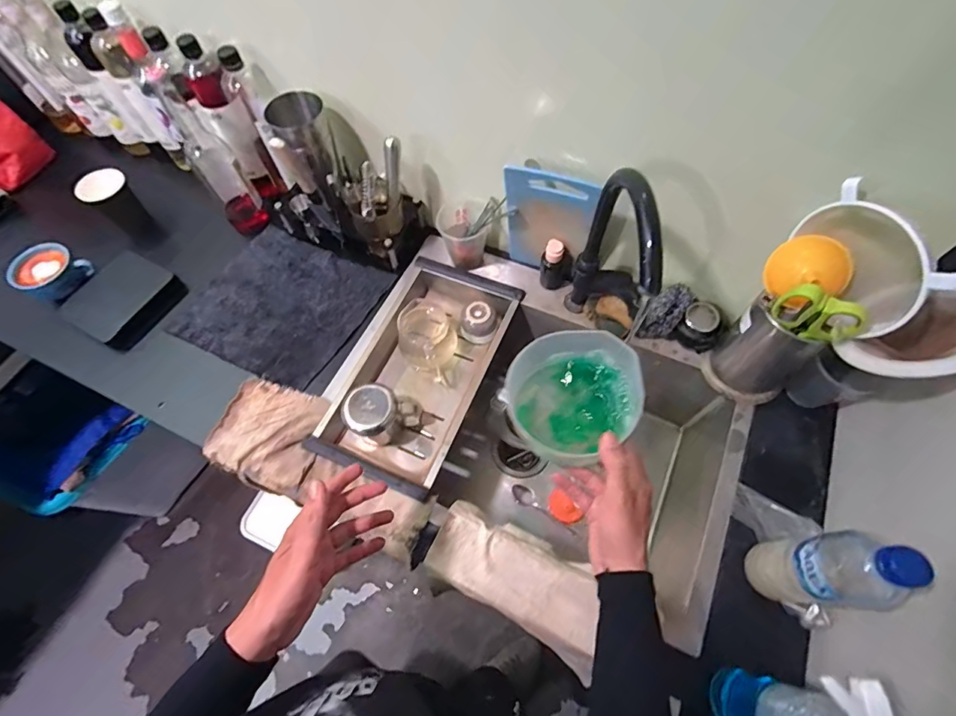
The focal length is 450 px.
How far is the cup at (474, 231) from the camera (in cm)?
75.0
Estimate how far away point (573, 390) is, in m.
0.48
